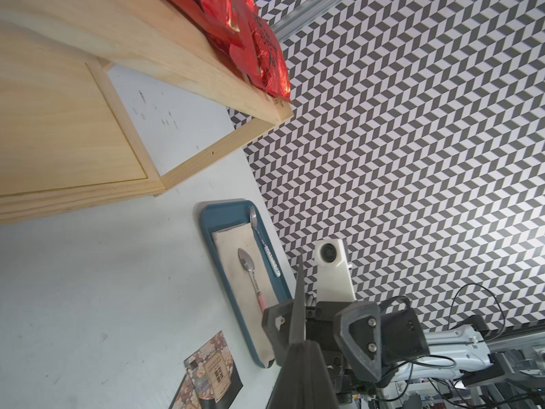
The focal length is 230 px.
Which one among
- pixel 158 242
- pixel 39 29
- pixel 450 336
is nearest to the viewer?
pixel 39 29

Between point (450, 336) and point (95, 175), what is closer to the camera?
point (95, 175)

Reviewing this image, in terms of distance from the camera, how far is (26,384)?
0.184 m

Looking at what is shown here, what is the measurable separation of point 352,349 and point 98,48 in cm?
22.4

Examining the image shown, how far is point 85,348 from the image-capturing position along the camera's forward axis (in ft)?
0.724

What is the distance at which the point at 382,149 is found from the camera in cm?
62.5

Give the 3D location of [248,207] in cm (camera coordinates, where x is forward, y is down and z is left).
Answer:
(60.4, 1.0, 5.9)

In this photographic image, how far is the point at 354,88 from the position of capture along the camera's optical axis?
24.87 inches

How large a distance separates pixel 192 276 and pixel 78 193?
0.178m

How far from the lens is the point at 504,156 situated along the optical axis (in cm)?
52.7

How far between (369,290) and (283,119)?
0.611 meters

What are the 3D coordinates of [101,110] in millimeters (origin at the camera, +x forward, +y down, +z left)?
(315, -110, 214)

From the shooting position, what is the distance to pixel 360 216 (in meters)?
0.668

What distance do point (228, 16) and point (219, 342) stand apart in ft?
1.244

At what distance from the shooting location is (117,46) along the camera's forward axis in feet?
0.300

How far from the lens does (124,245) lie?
0.293 m

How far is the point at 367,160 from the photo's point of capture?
642mm

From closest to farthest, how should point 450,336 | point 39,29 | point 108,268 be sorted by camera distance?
point 39,29
point 108,268
point 450,336

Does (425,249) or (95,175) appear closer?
(95,175)

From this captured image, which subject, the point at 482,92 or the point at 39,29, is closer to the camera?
the point at 39,29

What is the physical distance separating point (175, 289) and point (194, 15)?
299 millimetres

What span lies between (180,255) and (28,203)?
0.176 m

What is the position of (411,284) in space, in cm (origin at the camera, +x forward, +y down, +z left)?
(64.2, 22.5, -41.9)
